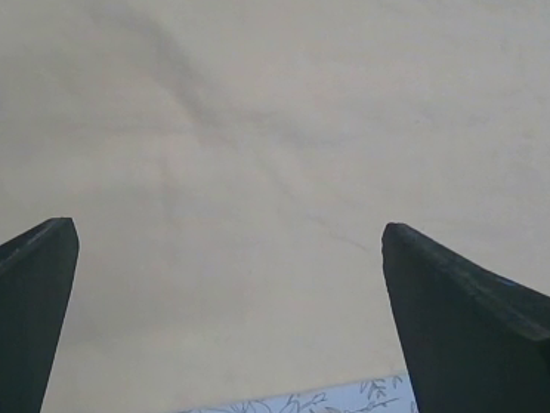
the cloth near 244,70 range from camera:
25.8 centimetres
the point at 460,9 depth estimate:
27.3 centimetres
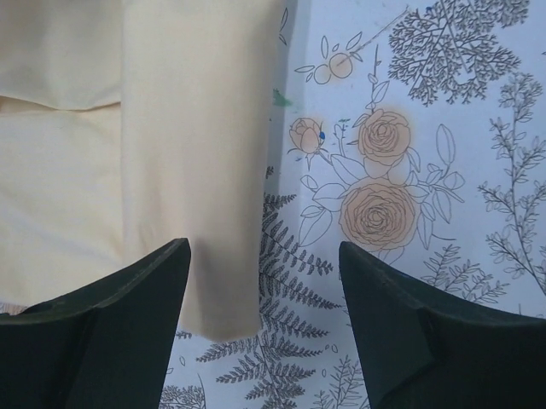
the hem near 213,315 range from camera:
18.0 centimetres
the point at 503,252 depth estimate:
16.9 centimetres
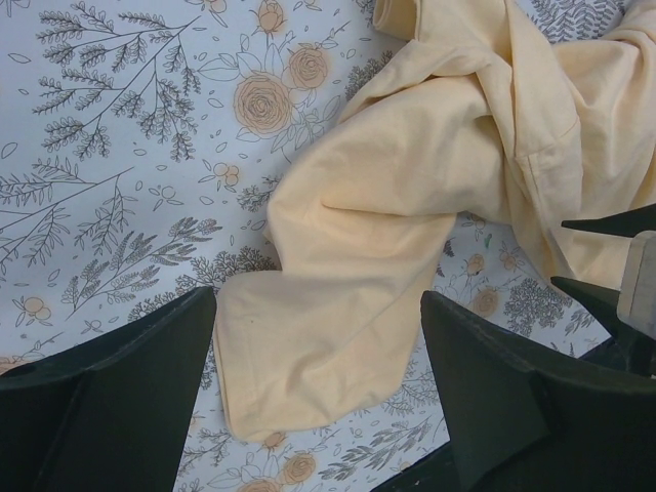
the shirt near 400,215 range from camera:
28.0 centimetres
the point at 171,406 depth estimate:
11.0 centimetres
